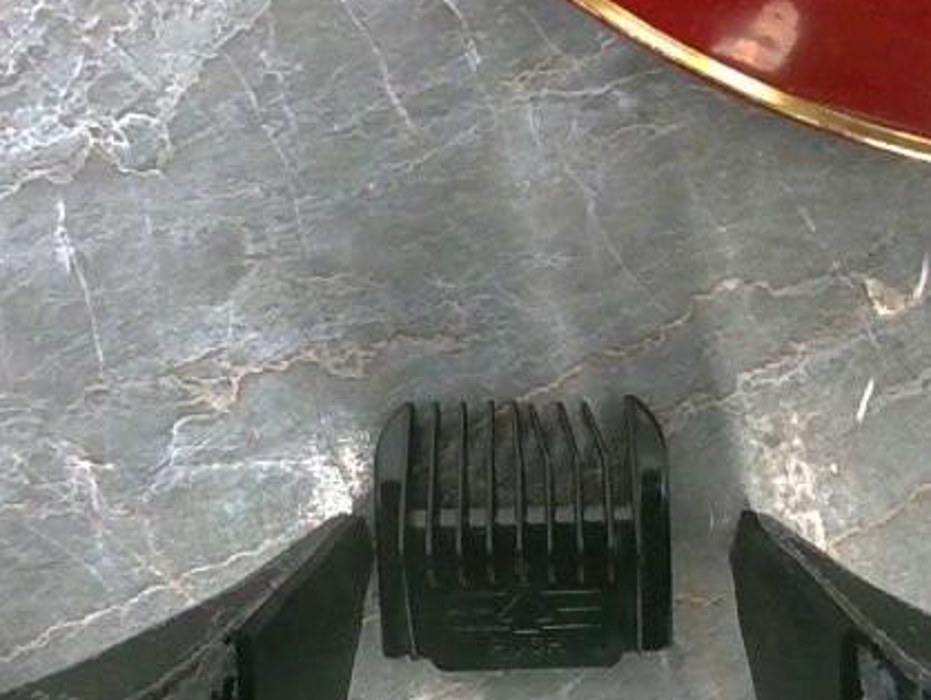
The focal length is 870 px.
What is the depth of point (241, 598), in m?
0.104
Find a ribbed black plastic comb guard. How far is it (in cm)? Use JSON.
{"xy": [553, 569], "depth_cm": 13.6}
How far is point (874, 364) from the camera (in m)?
0.150
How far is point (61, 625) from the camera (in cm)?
15.6
